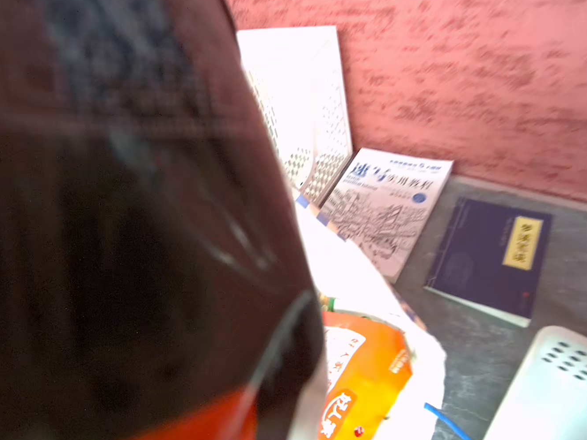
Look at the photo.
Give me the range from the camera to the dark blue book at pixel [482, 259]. 50.1 centimetres
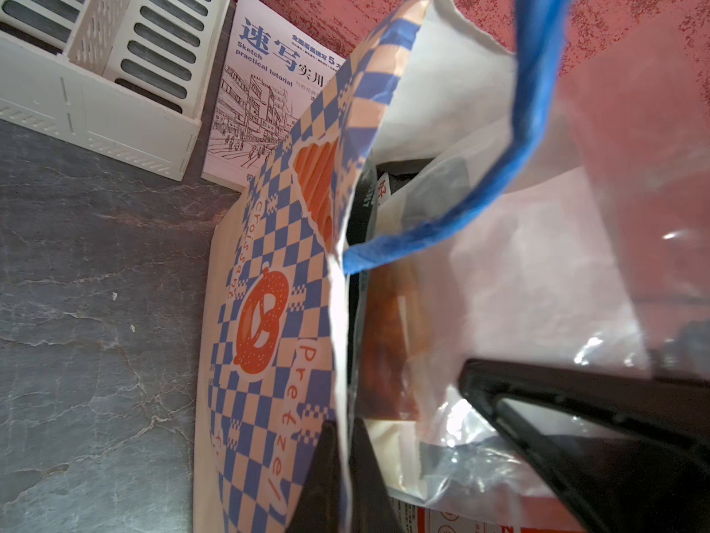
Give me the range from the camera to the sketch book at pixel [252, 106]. 35.3 centimetres
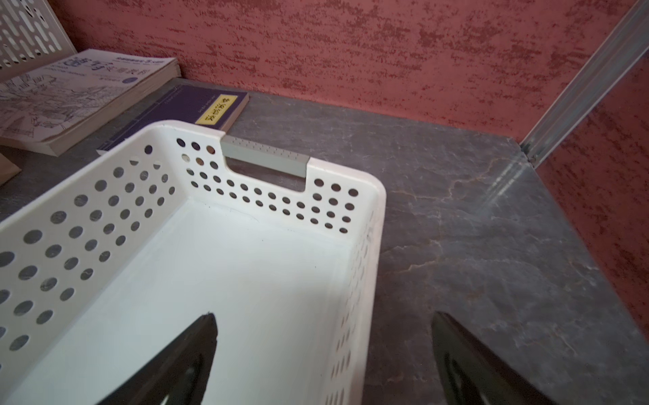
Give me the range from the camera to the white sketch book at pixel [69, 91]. 35.9 centimetres
